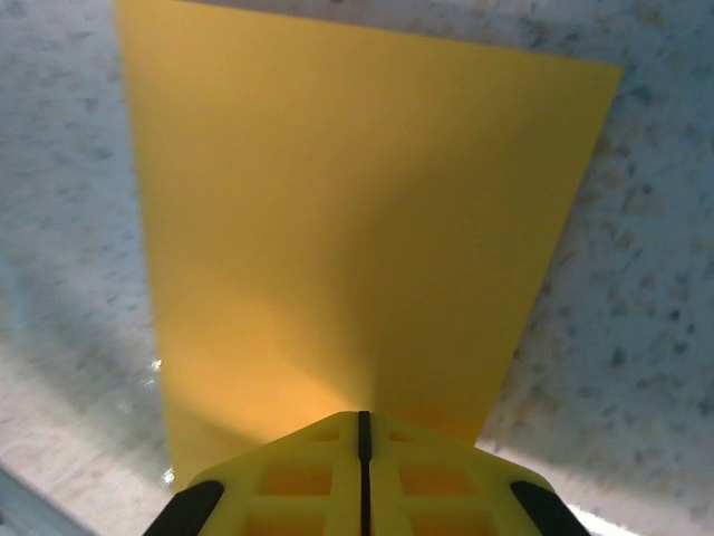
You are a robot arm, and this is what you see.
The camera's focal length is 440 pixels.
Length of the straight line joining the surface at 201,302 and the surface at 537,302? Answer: 8.4 cm
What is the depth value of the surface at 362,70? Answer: 7.4 cm
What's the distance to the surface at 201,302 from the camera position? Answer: 11.8 cm
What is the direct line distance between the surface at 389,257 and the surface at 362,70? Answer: 3.4 cm
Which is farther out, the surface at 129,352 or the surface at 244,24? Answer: the surface at 129,352
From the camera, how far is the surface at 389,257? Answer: 8.5 cm
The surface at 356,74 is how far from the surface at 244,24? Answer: 2.5 cm
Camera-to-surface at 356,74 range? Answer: 7.4 cm
